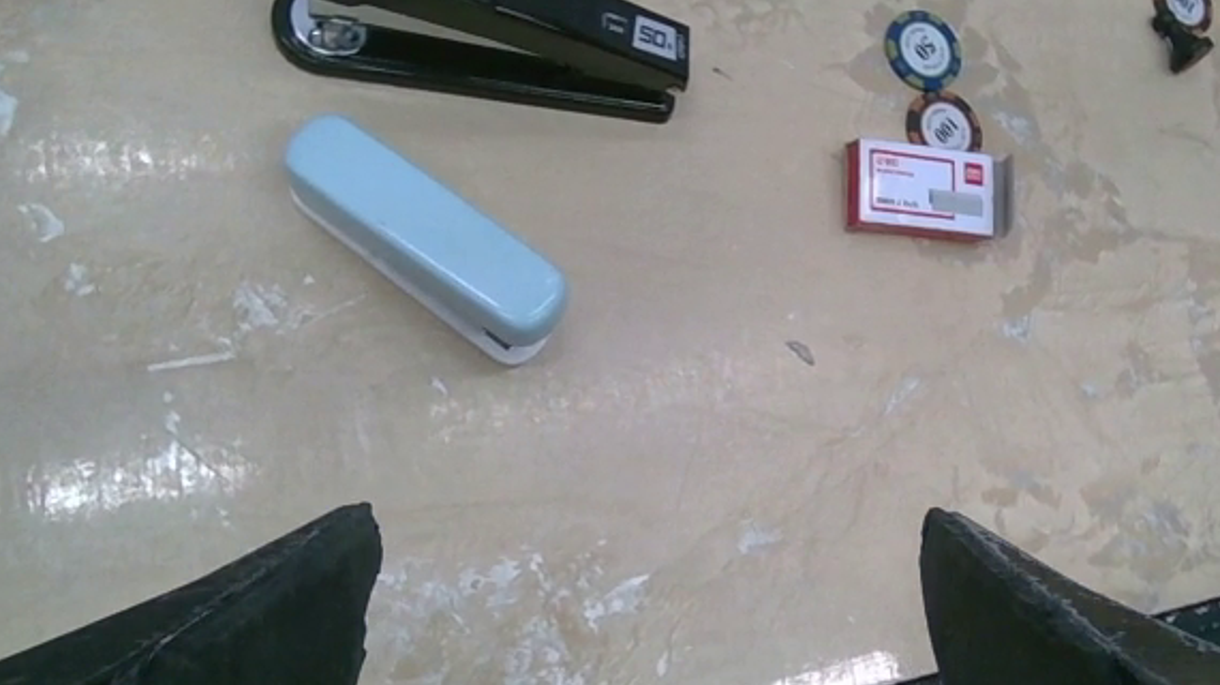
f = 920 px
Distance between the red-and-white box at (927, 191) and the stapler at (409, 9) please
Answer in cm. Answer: 22.2 centimeters
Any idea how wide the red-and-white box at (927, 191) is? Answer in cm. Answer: 4.0 centimeters
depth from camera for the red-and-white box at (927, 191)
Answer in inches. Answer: 15.8 inches
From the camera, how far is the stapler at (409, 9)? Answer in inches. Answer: 12.1 inches
